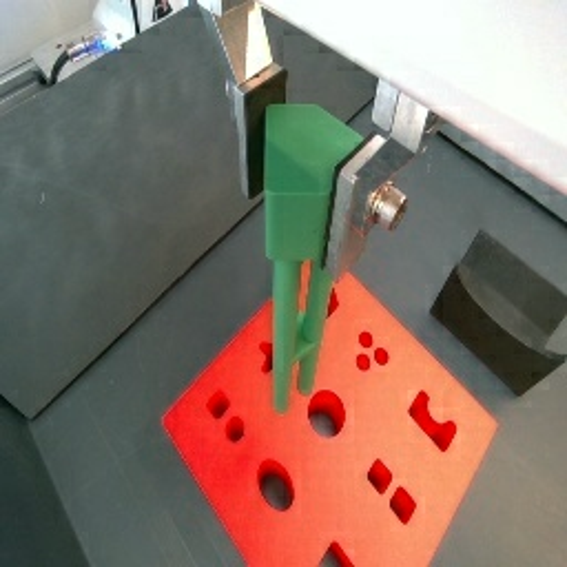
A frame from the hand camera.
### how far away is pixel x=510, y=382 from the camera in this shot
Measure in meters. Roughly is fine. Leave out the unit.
0.39

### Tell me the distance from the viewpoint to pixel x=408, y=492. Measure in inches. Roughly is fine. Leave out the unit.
12

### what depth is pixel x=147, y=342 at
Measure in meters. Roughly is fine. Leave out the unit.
0.41

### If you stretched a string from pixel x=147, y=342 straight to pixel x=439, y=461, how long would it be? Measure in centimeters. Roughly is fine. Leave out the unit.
33

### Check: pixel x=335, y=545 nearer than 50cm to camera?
yes

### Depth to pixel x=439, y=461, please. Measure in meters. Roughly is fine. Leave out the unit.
0.31

